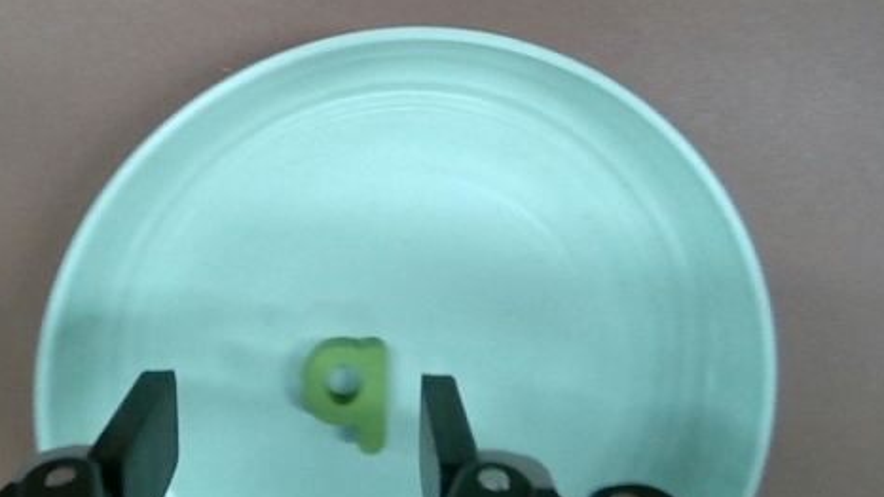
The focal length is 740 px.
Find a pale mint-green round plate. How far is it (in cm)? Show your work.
Location: (456, 196)
Edge pixels: (36, 370), (751, 252)
Span in pixels = sqrt((751 - 36)^2 + (370 - 252)^2) = 725 px
Real span: about 19.1 cm
Distance = focal length * real span / span in pixels = 740 * 19.1 / 725 = 19.5 cm
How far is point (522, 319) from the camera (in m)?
0.217
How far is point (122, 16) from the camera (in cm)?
20.9
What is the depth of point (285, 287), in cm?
21.2
